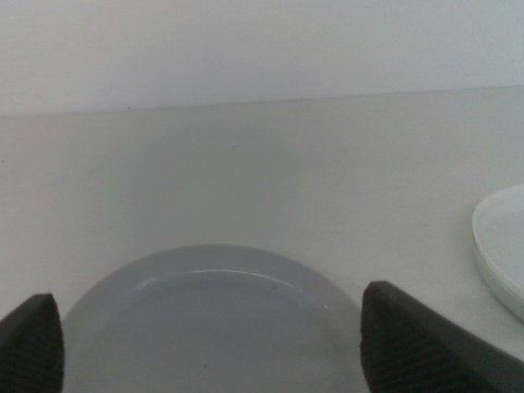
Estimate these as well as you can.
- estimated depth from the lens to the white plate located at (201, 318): 31.6 cm
